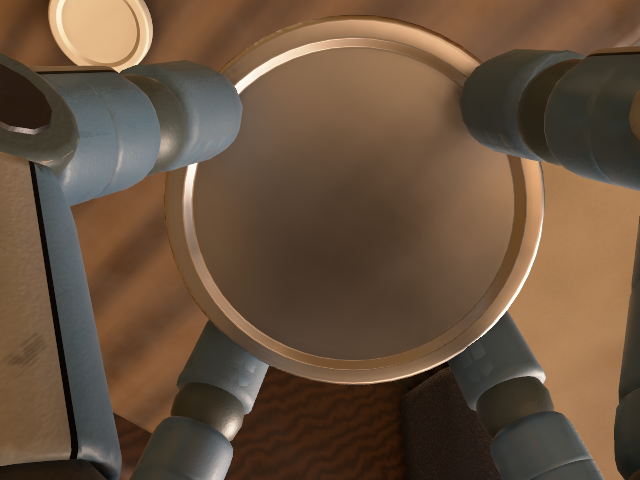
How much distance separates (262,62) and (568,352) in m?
1.572

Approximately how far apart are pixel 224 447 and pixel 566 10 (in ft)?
1.008

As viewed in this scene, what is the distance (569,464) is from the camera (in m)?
0.137

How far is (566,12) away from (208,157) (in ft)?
0.935

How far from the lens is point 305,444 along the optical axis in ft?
3.953

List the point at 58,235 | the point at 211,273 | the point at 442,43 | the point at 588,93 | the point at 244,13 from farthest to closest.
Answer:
the point at 244,13
the point at 211,273
the point at 442,43
the point at 588,93
the point at 58,235

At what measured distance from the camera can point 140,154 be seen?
0.331 ft

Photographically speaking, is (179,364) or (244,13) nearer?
(244,13)

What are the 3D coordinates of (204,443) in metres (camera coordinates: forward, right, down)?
(0.147, -0.028, 0.049)

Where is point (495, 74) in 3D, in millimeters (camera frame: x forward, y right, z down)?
(121, 35, -33)

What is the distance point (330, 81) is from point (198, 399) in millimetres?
85

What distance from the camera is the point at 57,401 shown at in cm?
5.5

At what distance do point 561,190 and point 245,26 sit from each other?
108.2 cm

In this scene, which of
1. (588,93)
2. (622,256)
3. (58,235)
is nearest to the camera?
(58,235)

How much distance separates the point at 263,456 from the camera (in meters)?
1.107

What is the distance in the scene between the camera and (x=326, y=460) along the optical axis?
1.218m

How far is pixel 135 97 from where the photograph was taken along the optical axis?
10.1 cm

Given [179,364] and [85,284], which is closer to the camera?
[85,284]

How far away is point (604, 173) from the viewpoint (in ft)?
0.308

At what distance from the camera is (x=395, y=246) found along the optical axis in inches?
6.05

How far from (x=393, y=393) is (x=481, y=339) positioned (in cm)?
145.2

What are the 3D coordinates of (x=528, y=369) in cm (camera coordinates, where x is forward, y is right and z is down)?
(15.2, 5.2, 3.2)
